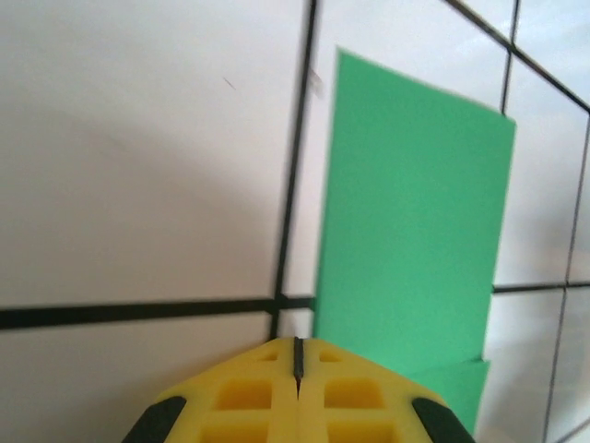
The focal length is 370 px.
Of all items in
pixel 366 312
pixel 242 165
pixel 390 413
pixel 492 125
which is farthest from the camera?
pixel 492 125

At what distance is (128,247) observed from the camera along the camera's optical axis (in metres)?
0.070

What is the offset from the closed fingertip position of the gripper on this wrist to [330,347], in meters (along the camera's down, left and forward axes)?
(-0.006, -0.007, -0.010)

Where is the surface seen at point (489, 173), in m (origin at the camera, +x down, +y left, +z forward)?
(-0.020, -0.079, 0.145)

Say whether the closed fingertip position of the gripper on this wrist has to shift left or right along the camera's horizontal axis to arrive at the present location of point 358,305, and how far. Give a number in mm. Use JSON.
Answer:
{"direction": "right", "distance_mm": 18}

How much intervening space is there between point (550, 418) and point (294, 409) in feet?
0.761

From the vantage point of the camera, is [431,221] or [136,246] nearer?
[136,246]

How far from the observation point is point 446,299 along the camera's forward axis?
136 mm

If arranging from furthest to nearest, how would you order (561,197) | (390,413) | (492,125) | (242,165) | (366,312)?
(561,197), (492,125), (366,312), (242,165), (390,413)

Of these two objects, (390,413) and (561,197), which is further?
(561,197)

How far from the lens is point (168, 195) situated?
7.3cm

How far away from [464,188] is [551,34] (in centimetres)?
9.8

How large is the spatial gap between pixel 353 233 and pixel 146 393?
6.4 centimetres

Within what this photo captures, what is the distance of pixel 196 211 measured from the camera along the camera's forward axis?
0.252 feet

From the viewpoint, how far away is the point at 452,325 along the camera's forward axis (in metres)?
0.140

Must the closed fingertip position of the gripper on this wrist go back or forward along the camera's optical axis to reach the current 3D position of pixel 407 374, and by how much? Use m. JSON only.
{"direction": "forward", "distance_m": 0.032}

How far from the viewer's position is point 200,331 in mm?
80

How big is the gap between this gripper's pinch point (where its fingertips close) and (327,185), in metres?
0.045

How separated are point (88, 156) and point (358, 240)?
7.0cm

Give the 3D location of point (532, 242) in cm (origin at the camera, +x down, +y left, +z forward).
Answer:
(0.9, -11.6, 17.6)

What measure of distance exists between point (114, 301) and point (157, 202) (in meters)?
0.021

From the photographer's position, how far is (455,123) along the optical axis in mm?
128

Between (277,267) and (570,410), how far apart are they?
0.841ft

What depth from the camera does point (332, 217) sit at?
0.323ft

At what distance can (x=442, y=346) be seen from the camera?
0.137 metres

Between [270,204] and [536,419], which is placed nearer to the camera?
[270,204]

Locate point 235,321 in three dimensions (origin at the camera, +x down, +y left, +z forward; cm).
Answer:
(2.3, 1.3, 8.5)
